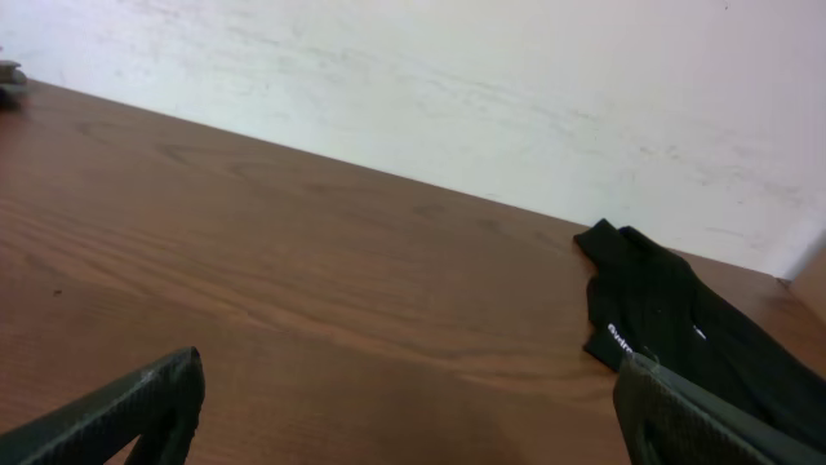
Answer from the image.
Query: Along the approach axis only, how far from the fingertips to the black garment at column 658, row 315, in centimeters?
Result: 29.6cm
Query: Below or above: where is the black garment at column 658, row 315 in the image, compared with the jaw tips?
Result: Above
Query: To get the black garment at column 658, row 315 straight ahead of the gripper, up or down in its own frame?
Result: Down
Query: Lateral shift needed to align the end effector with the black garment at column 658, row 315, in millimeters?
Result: Right: 264mm
